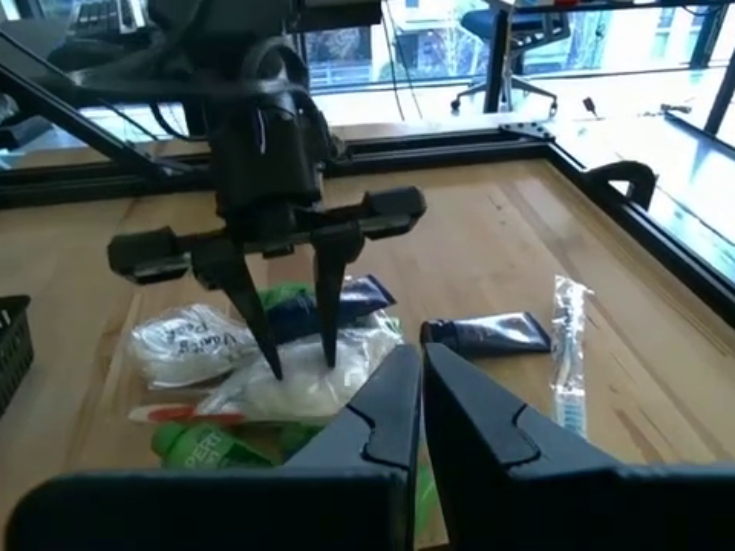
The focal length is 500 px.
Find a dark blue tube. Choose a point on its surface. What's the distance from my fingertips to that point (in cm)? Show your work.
Where the fingertips would meet: at (427, 359), depth: about 10.9 cm
Dark blue tube: at (484, 331), depth: about 37.7 cm
Ahead = object depth - fingertip depth = 37.7 - 10.9 = 26.8 cm
Right of the fingertips: about 7.0 cm
Down from the fingertips: about 2.5 cm
Total distance = sqrt(ahead^2 + right^2 + down^2) = sqrt(26.8^2 + 7.0^2 + 2.5^2) = 27.8 cm
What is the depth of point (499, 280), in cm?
45.6
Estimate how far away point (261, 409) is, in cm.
29.0
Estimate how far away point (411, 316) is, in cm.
41.9
